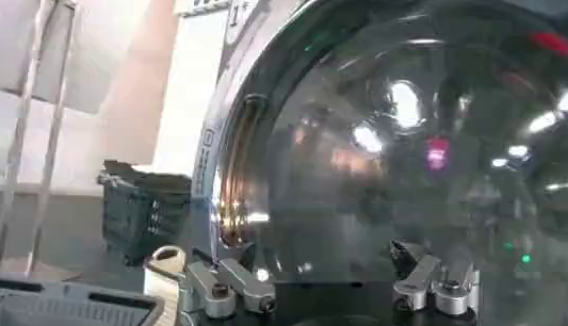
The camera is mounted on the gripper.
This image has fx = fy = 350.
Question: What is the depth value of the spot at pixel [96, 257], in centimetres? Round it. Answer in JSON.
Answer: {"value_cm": 176}

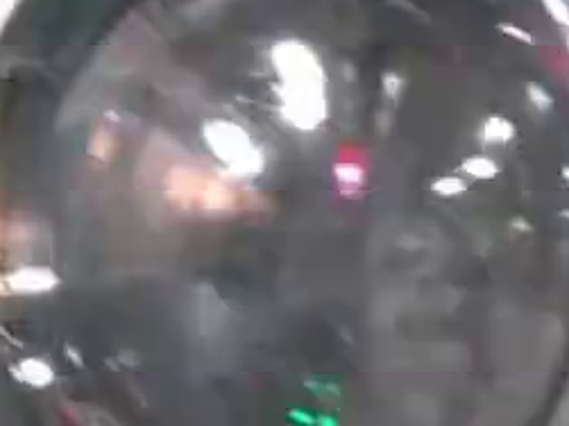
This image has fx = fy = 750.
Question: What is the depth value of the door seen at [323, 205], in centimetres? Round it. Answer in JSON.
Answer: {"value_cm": 48}

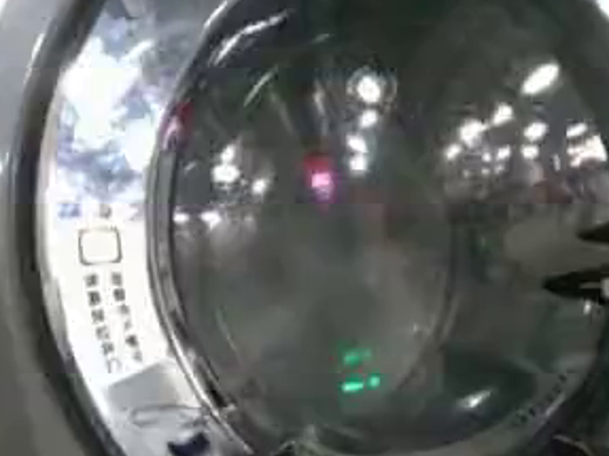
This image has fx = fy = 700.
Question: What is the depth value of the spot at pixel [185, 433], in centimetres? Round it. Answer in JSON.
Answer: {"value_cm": 46}

